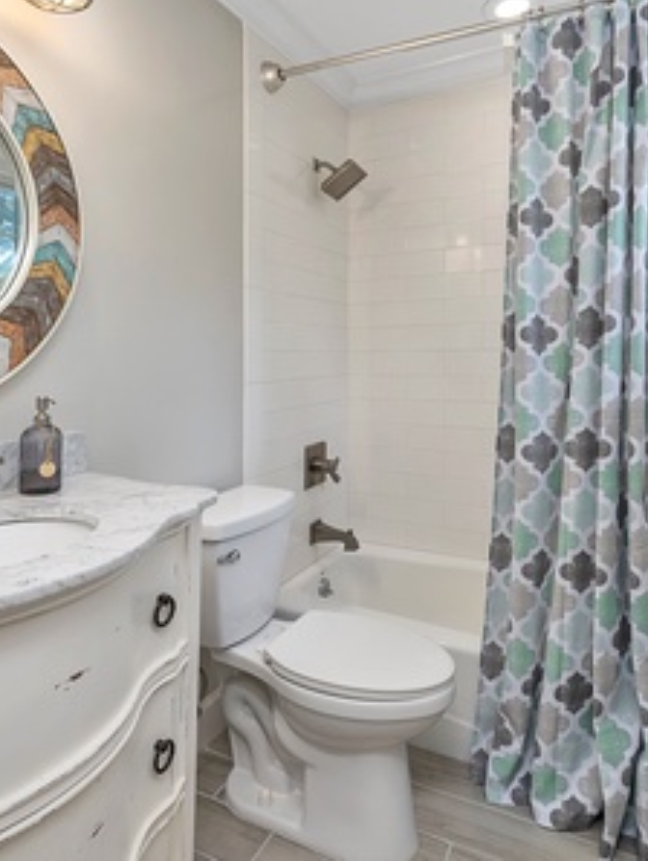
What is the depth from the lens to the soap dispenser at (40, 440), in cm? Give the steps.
Edge pixels: (40, 396), (40, 495)
Real span across the line of sight ≈ 20.8 cm
Apparent span = 495 - 396 = 99 px
Focal length ≈ 610 px
Distance from the camera = focal length × real span / apparent span = 610 × 20.8 / 99 = 128.2 cm
